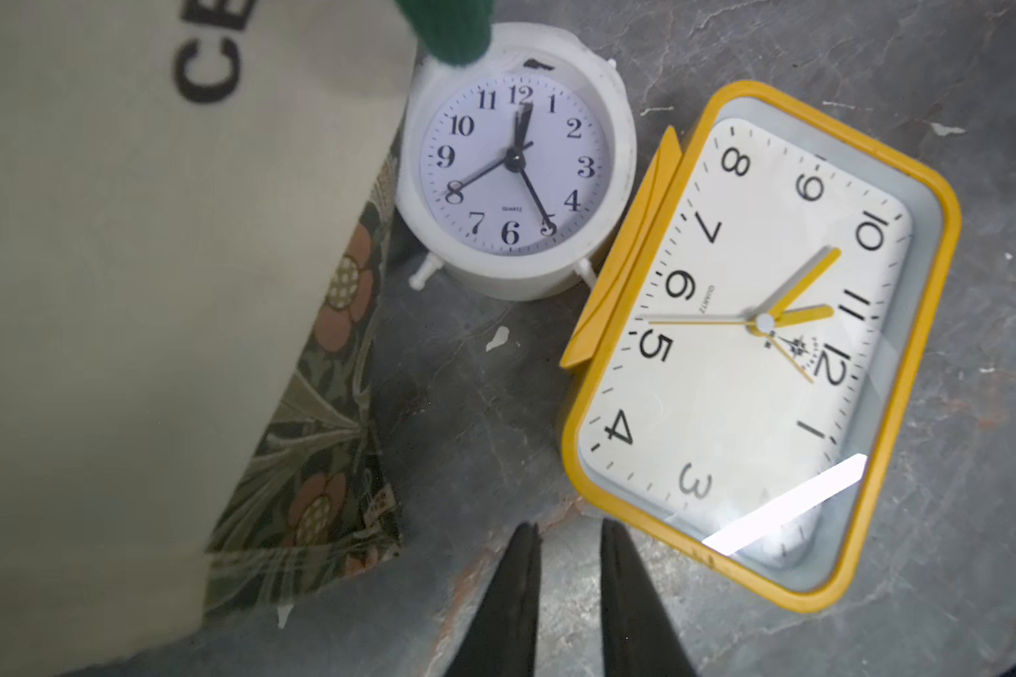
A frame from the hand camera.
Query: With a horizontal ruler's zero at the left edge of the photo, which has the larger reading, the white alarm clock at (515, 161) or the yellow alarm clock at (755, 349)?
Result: The yellow alarm clock.
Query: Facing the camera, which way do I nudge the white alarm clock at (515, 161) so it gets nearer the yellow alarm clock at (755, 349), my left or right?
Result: Left.
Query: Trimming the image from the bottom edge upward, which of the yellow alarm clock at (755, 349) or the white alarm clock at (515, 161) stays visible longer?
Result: The white alarm clock.
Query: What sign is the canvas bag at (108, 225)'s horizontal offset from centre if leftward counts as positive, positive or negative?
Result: Positive.
